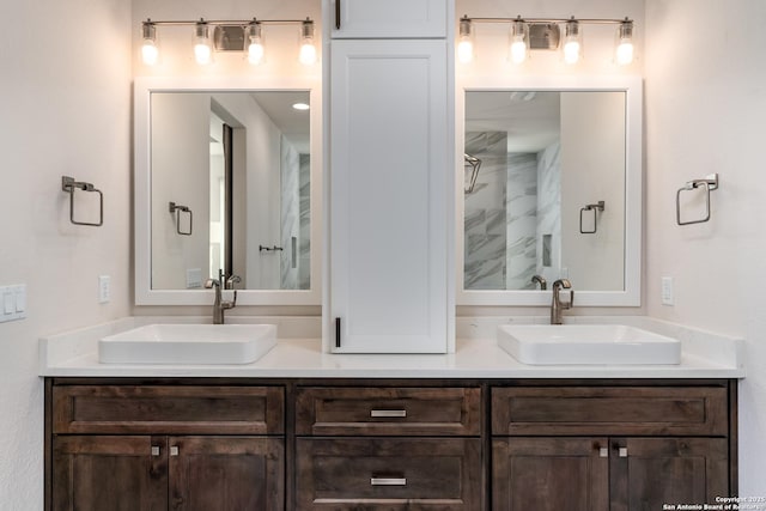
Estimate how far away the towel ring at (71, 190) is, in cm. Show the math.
Endpoints: (83, 181), (83, 226)
True span ≈ 16.2 cm
Apparent span = 226 − 181 = 45 px
Focal length ≈ 450 px
Depth = focal length × true span / apparent span = 450 × 16.2 / 45 = 162.0 cm
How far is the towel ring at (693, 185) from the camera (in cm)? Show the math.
Endpoints: (697, 178), (697, 224)
True span ≈ 16.6 cm
Apparent span = 224 − 178 = 46 px
Depth = focal length × true span / apparent span = 450 × 16.6 / 46 = 162.4 cm
